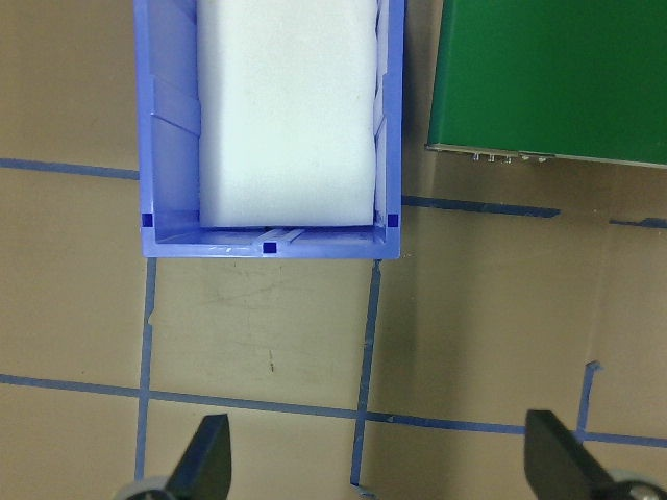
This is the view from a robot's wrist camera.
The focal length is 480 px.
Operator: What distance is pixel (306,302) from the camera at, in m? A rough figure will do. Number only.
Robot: 0.52
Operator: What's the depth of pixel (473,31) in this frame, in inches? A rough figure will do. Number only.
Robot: 16
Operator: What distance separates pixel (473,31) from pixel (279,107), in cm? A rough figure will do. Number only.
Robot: 19
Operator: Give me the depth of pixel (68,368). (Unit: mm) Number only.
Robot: 536
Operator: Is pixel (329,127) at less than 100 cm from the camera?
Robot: Yep
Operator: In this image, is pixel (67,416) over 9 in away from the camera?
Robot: Yep
